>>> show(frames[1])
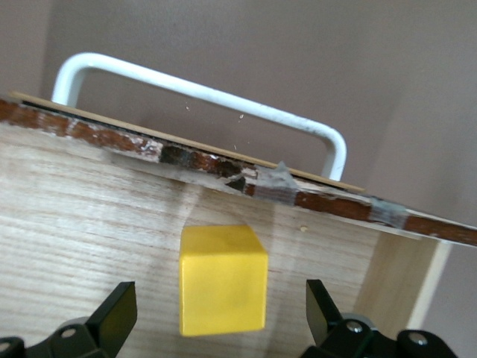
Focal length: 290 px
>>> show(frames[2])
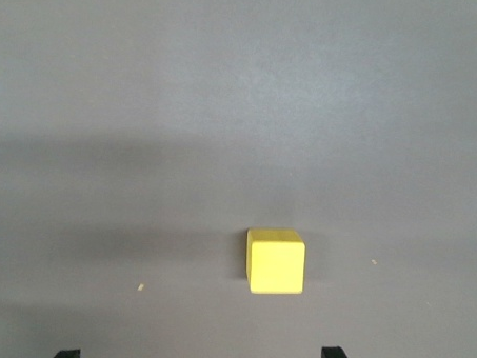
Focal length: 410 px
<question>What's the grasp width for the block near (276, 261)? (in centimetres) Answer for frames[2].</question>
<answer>about 6 centimetres</answer>
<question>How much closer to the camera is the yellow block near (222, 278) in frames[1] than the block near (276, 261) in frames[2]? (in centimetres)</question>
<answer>23 centimetres</answer>
